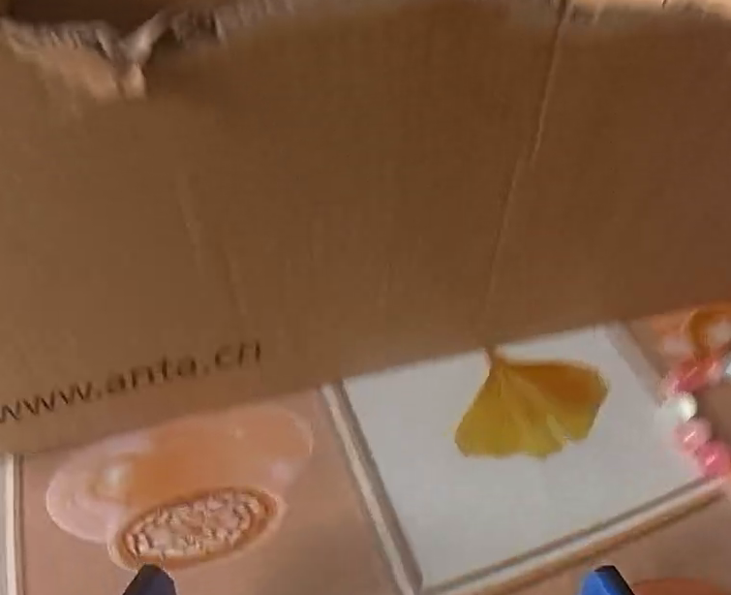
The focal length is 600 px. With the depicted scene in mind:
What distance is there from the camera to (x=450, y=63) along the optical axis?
11.1 centimetres

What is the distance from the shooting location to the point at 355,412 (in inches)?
6.43

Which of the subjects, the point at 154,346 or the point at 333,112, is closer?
the point at 333,112

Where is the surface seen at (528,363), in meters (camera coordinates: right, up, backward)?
(0.049, -0.019, -0.177)

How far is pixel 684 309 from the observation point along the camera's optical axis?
197 mm

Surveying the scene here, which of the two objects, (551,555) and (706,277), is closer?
(551,555)

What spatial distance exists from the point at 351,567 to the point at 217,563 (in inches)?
1.28

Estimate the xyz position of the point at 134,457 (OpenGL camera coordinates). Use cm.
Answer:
(-6.4, -4.2, -15.1)

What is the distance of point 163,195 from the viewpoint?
4.46 inches

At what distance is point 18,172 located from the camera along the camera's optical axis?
0.321 ft

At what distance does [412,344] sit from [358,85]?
81mm

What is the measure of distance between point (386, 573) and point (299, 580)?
21mm

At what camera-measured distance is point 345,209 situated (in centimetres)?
13.0

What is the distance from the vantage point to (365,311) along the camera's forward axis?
0.154m

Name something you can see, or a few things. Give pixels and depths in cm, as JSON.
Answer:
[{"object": "brown cardboard box", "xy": [322, 179], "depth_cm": 12.2}]

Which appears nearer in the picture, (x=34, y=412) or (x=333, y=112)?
(x=333, y=112)

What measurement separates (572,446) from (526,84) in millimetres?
96

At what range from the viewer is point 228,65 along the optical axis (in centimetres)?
9.9
